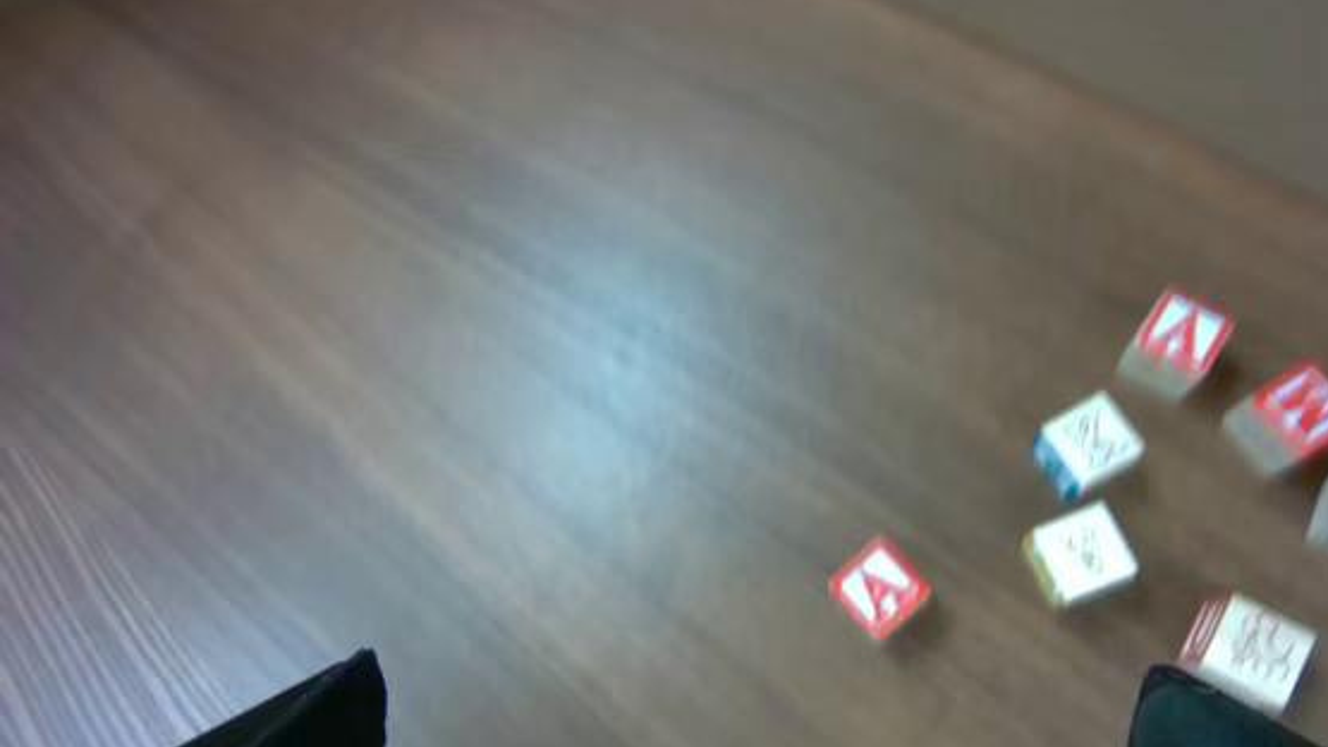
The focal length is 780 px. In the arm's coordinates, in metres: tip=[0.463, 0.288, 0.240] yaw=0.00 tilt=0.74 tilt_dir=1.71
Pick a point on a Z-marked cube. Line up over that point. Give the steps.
Z-marked cube: at (1247, 650)
Where the gripper would land: (834, 674)
Gap right in the picture: about 0.156 m
Gap up in the picture: about 0.010 m
Picture right, in the arm's axes = (cos(yaw), sin(yaw)) = (cos(0.00), sin(0.00)) = (1.000, 0.000)
Picture up, in the arm's axes = (-sin(yaw), cos(yaw)) = (0.000, 1.000)
Move = gap right * picture right + gap up * picture up = 0.156 * (1.000, 0.000) + 0.010 * (0.000, 1.000) = (0.156, 0.010) m
Target = tip + move = (0.463, 0.288) + (0.156, 0.010) = (0.619, 0.298) m
Distance to move = sqrt(0.156^2 + 0.010^2) = 0.156 m
Lined up before moving (within 0.02 m)? 0.156 >= 0.02, so no
